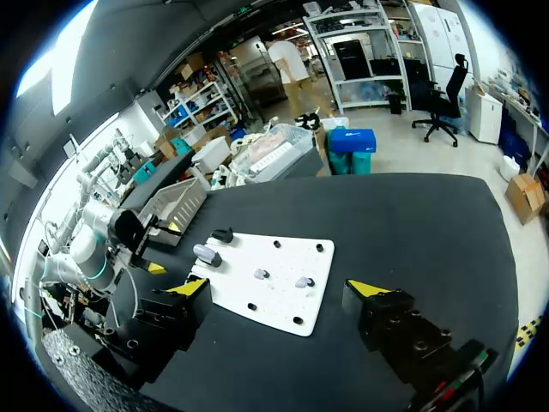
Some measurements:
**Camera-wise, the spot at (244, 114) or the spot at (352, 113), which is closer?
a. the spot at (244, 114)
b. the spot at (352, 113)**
b

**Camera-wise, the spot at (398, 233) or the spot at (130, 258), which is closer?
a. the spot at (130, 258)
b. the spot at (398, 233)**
b

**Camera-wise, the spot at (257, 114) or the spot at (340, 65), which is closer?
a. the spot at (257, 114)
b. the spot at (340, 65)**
b

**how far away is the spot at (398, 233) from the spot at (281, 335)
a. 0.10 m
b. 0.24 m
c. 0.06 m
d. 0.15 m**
b

